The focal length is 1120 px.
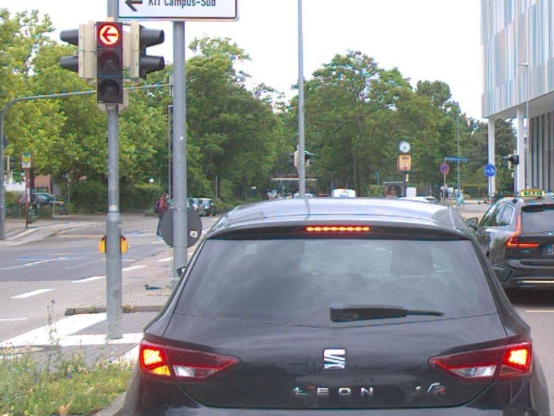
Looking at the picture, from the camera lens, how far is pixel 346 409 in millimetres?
3978

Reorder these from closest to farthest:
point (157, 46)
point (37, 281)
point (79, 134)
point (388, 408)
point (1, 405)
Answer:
point (388, 408), point (1, 405), point (157, 46), point (37, 281), point (79, 134)

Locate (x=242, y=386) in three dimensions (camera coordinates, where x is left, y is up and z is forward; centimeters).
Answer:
(12, -61, 408)

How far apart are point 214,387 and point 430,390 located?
0.78 m

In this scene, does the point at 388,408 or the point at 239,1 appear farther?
the point at 239,1

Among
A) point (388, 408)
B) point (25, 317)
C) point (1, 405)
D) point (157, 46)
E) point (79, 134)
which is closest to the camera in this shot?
point (388, 408)

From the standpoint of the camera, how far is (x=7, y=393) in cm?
739

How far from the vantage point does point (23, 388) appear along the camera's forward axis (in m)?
7.76

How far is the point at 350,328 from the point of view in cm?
404

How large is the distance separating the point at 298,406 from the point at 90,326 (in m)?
9.66

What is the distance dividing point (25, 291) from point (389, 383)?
1644 cm

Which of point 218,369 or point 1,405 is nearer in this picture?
point 218,369

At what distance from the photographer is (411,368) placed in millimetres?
4017

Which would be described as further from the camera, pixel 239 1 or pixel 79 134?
pixel 79 134

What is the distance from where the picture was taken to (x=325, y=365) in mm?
4008

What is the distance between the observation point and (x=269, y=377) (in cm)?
404

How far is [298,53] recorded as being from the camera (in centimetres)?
4234

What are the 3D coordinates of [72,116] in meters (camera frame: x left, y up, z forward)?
(13.14, 5.69, 74.12)

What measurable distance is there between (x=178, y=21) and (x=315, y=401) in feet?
41.5

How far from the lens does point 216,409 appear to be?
4.08 metres

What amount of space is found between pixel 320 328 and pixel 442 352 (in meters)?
0.46

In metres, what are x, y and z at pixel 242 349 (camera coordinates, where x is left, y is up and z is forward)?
(0.12, -0.48, 4.03)

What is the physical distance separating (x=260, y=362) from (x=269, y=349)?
6cm
